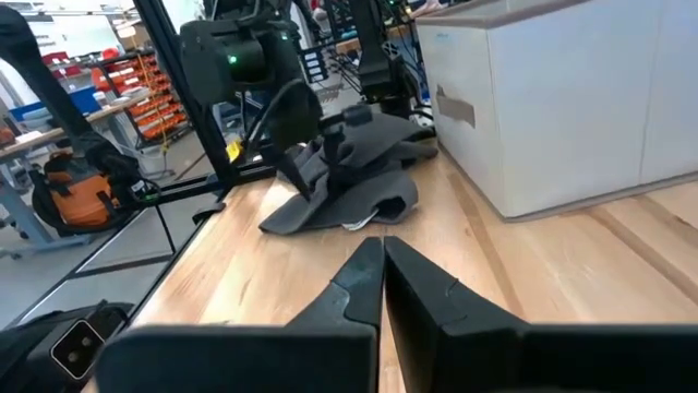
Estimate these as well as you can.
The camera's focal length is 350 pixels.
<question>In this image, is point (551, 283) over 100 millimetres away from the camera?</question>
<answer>Yes</answer>
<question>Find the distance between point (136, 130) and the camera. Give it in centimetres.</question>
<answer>375 centimetres.</answer>
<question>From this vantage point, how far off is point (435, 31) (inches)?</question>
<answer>About 17 inches from the camera.</answer>
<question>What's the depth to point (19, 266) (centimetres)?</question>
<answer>Estimated at 269 centimetres.</answer>
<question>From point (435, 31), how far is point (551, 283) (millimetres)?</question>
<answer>approx 314 millimetres</answer>
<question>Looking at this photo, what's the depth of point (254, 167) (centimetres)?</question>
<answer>The camera is 76 centimetres from point (254, 167).</answer>
